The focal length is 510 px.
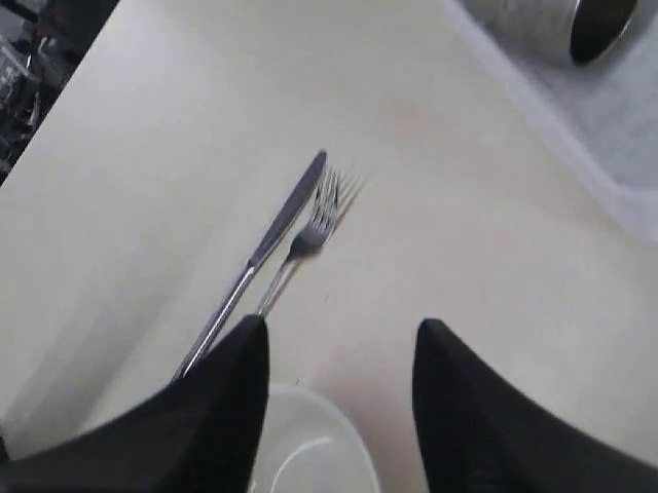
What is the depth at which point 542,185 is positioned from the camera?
0.289 metres

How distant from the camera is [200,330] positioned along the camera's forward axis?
15.46 inches

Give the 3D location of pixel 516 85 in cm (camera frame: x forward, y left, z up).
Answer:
(31.5, -11.6, 8.7)

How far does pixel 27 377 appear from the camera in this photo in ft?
1.623

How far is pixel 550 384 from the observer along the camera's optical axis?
0.256 m

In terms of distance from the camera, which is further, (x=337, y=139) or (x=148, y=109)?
(x=148, y=109)

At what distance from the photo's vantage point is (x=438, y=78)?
1.142 ft

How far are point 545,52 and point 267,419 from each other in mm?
267

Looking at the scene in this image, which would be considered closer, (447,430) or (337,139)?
(447,430)

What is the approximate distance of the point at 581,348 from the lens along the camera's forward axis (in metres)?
0.254

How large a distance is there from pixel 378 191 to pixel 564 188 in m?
0.116

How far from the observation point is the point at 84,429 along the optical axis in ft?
1.399

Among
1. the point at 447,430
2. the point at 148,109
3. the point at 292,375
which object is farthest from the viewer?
the point at 148,109

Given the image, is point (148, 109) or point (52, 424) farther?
point (148, 109)

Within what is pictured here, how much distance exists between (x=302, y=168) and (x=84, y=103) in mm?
366

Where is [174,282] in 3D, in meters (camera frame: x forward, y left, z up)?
(0.427, 0.129, -0.047)

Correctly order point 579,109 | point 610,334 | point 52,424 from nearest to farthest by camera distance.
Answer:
point 610,334
point 579,109
point 52,424

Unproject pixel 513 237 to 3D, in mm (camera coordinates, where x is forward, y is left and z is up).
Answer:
(288, -105, -6)

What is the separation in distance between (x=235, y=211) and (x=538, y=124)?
9.23 inches

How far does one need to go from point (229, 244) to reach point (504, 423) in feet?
1.146

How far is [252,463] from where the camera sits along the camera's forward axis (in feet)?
0.351

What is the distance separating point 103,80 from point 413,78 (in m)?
0.415

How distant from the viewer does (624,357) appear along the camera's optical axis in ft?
0.798
